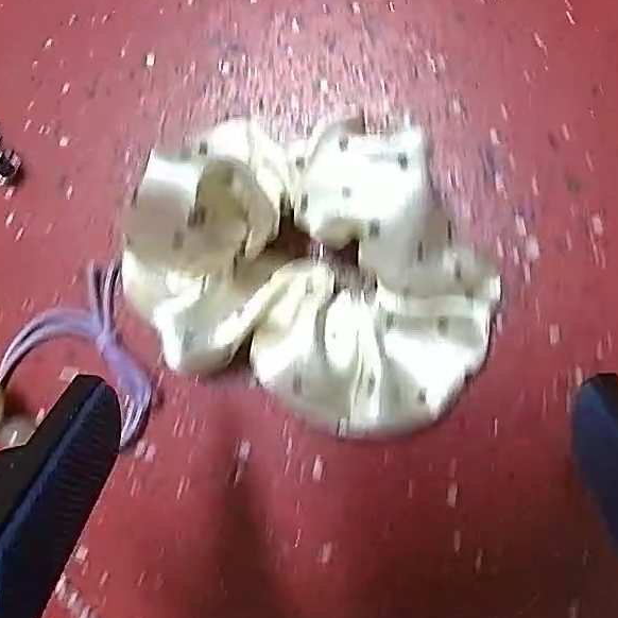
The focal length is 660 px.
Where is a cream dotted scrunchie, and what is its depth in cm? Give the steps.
Location: (375, 350)
Edge pixels: (123, 275), (497, 275)
Size in the image = 497 − 123 = 374 px
Physical size ≈ 9.6 cm
Distance = focal length × physical size / size in the image = 660 × 9.6 / 374 = 16.9 cm
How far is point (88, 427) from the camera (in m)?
0.10
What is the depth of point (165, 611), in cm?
16.4
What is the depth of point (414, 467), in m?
0.17
